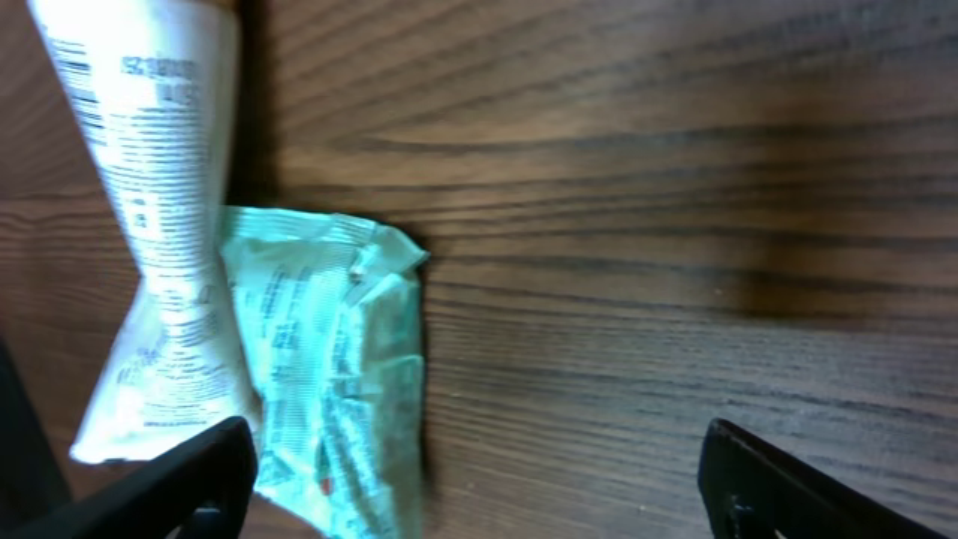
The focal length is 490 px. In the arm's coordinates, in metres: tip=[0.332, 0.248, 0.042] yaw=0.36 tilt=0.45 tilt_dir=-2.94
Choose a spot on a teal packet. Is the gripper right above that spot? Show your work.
Teal packet: pixel (321, 268)
Spot straight below the gripper: (554, 331)
Error right in the picture ≈ -0.063 m
Error up in the picture ≈ 0.016 m
Picture right, in the arm's axes = (cos(yaw), sin(yaw)) = (cos(0.36), sin(0.36)) = (0.936, 0.352)
Picture up, in the arm's axes = (-sin(yaw), cos(yaw)) = (-0.352, 0.936)
Move = error right * picture right + error up * picture up = -0.063 * (0.936, 0.352) + 0.016 * (-0.352, 0.936) = (-0.065, -0.007) m
New position = tip + move = (0.332, 0.248) + (-0.065, -0.007) = (0.267, 0.241) m
Distance to move = sqrt((-0.065)^2 + (-0.007)^2) = 0.065 m
Lined up (within 0.02 m)? 0.065 >= 0.02, so no
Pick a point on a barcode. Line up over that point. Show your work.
Barcode: pixel (71, 60)
Spot straight below the gripper: (554, 331)
Error right in the picture ≈ -0.116 m
Error up in the picture ≈ 0.072 m
Picture right, in the arm's axes = (cos(yaw), sin(yaw)) = (cos(0.36), sin(0.36)) = (0.936, 0.352)
Picture up, in the arm's axes = (-sin(yaw), cos(yaw)) = (-0.352, 0.936)
Move = error right * picture right + error up * picture up = -0.116 * (0.936, 0.352) + 0.072 * (-0.352, 0.936) = (-0.134, 0.027) m
New position = tip + move = (0.332, 0.248) + (-0.134, 0.027) = (0.198, 0.275) m
Distance to move = sqrt((-0.134)^2 + 0.027^2) = 0.137 m
Lined up before the move (within 0.02 m)? 0.137 >= 0.02, so no
